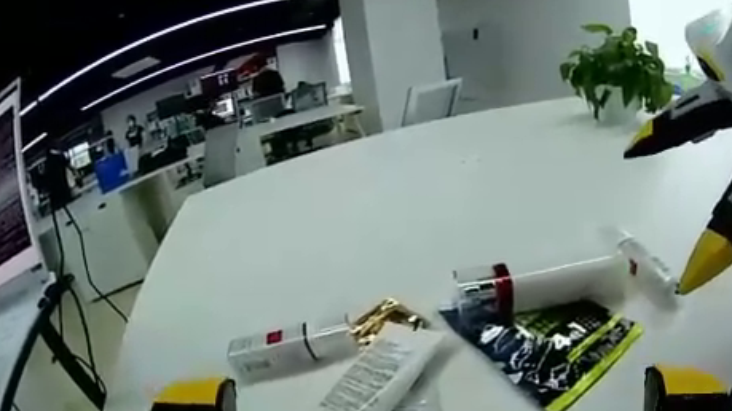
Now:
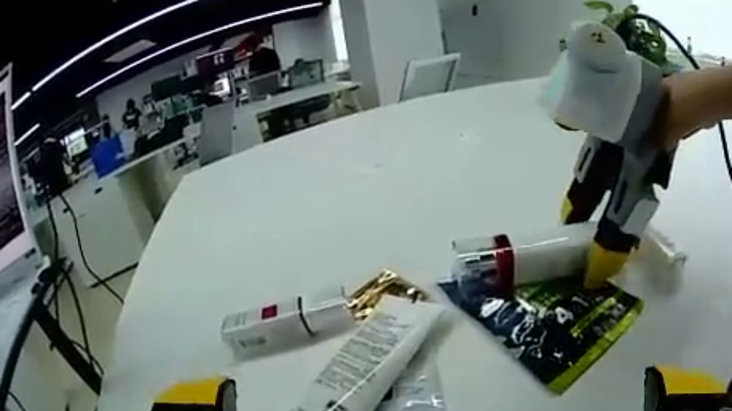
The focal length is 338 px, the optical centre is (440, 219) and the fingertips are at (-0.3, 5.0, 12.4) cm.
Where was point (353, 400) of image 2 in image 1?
out of view
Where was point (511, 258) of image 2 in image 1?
[510, 287]
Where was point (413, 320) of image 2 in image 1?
[415, 347]
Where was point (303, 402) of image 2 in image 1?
out of view
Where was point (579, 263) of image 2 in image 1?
[577, 290]
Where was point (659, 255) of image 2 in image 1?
[655, 280]
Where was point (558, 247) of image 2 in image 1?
[557, 275]
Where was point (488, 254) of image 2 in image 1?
[488, 283]
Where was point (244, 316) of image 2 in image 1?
[250, 340]
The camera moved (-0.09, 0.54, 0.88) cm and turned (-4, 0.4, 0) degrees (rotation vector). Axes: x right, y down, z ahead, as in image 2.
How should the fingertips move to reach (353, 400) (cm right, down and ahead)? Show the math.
In image 1: out of view, so can't triangulate
Estimated depth ≈ 18.2 cm
Right of the camera ≈ -5.4 cm
Down from the camera ≈ 11.2 cm
Offset = (right, down, depth) - fingertips = (-5.4, 11.2, 18.2) - (-0.3, 5.0, 12.4) = (-5.1, 6.2, 5.8) cm
Between the fingers? no
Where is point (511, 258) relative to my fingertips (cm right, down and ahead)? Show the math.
In image 1: (510, 287)
Lens distortion: small
With the camera's turn undone = (510, 287) rotated by (4, -0.4, 0) degrees = (507, 263)
Parallax in y = 263 - 258 = 5 px, too small to triangulate
Estimated depth ≈ 27.0 cm
Right of the camera ≈ 5.8 cm
Down from the camera ≈ 3.2 cm
Offset = (right, down, depth) - fingertips = (5.8, 3.2, 27.0) - (-0.3, 5.0, 12.4) = (6.1, -1.8, 14.6) cm
Between the fingers? no
